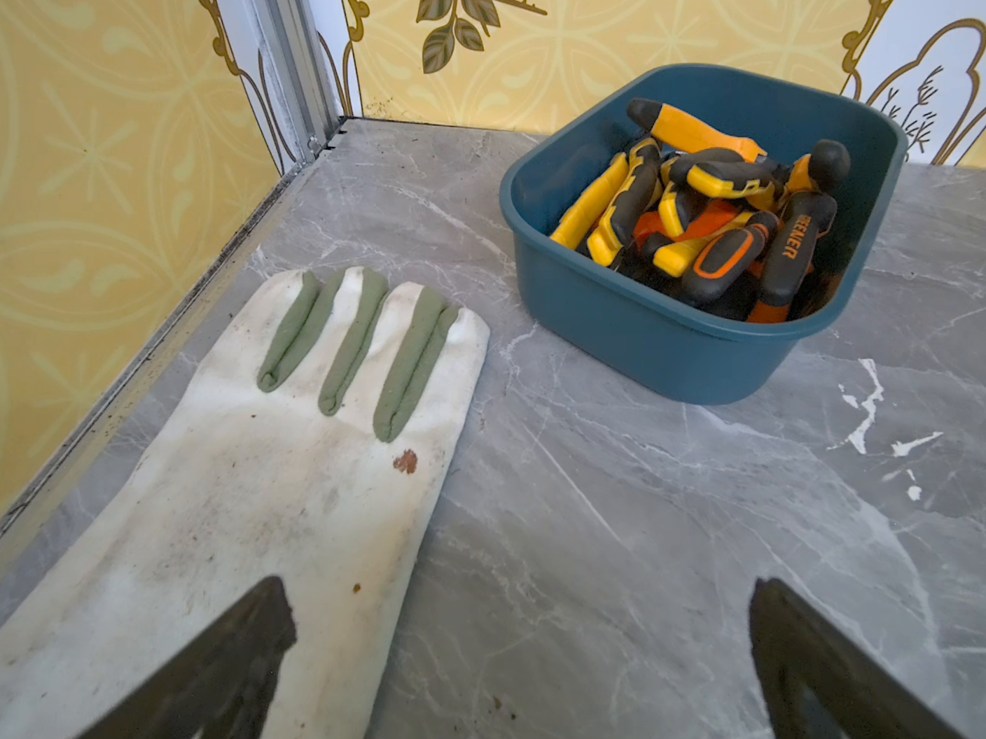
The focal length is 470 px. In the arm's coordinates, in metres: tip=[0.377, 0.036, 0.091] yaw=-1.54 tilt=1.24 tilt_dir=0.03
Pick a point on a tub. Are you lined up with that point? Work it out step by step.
Tub: at (635, 339)
Going straight down, the gripper lands at: (510, 689)
Gap right in the image ≈ 0.057 m
Gap up in the image ≈ 0.115 m
Image right, in the arm's axes = (cos(yaw), sin(yaw)) = (cos(-1.54), sin(-1.54)) = (0.031, -1.000)
Image up, in the arm's axes = (-sin(yaw), cos(yaw)) = (1.000, 0.031)
Move = gap right × image right + gap up × image up = 0.057 × (0.031, -1.000) + 0.115 × (1.000, 0.031) = (0.117, -0.053) m
Goal = tip + move = (0.377, 0.036) + (0.117, -0.053) = (0.494, -0.017) m
Distance to move = √(0.117² + (-0.053)²) = 0.128 m
Lined up (within 0.02 m)? 0.128 ≥ 0.02, so no
